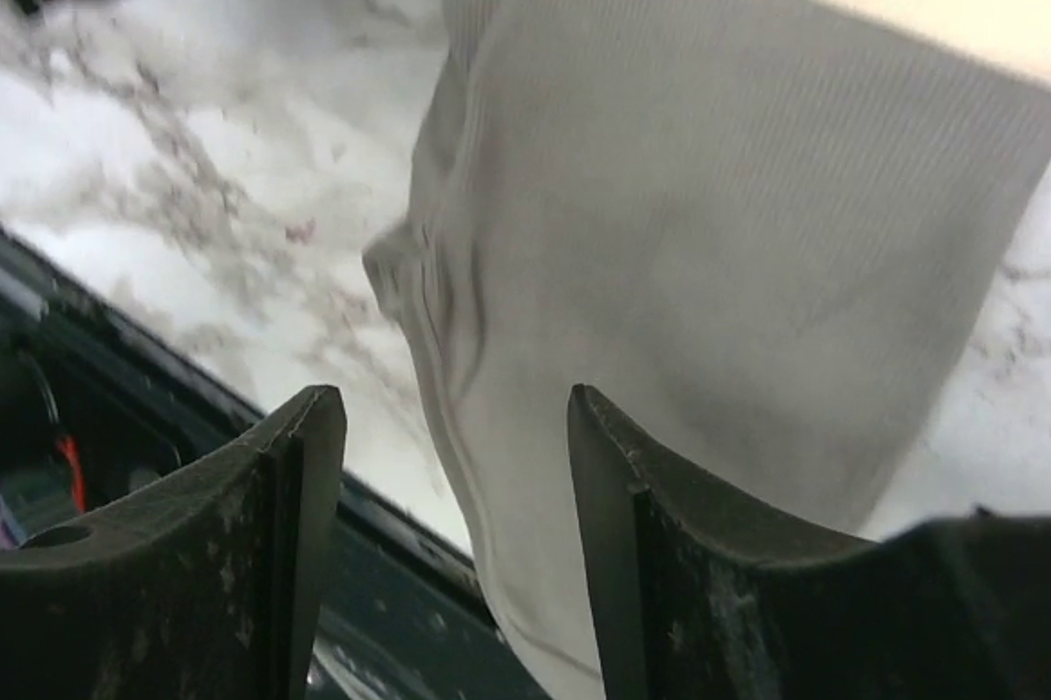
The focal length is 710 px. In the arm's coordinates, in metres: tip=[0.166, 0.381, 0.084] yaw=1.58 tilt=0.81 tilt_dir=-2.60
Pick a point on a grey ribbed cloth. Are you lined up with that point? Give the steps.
Grey ribbed cloth: at (720, 199)
Spot straight below the gripper: (576, 337)
Gap right in the picture ≈ 0.039 m
Gap up in the picture ≈ 0.041 m
Picture right, in the arm's axes = (cos(yaw), sin(yaw)) = (cos(1.58), sin(1.58)) = (-0.009, 1.000)
Picture up, in the arm's axes = (-sin(yaw), cos(yaw)) = (-1.000, -0.009)
Move = gap right · picture right + gap up · picture up = 0.039 · (-0.009, 1.000) + 0.041 · (-1.000, -0.009) = (-0.041, 0.039) m
Target = tip + move = (0.166, 0.381) + (-0.041, 0.039) = (0.125, 0.420) m
Length of the move = √((-0.041)² + 0.039²) = 0.057 m
Lined up (within 0.02 m)? 0.057 ≥ 0.02, so no
